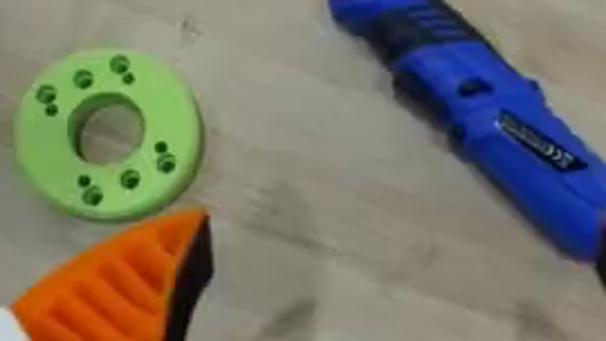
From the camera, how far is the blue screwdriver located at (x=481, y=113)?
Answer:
Relative to the camera, the blue screwdriver located at (x=481, y=113) sits at a depth of 40.5 cm.
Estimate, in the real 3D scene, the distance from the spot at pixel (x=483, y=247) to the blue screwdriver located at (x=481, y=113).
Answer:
The distance separating the spot at pixel (x=483, y=247) and the blue screwdriver located at (x=481, y=113) is roughly 7.5 cm.
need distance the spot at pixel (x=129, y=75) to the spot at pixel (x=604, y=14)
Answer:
The segment joining the spot at pixel (x=129, y=75) and the spot at pixel (x=604, y=14) has a length of 26.7 cm.
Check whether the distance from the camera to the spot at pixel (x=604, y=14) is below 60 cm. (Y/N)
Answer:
Y
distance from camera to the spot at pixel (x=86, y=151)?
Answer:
From where the picture was taken, the spot at pixel (x=86, y=151) is about 43.4 cm away.
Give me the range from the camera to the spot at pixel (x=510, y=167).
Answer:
The estimated depth of the spot at pixel (x=510, y=167) from the camera is 40.3 cm.
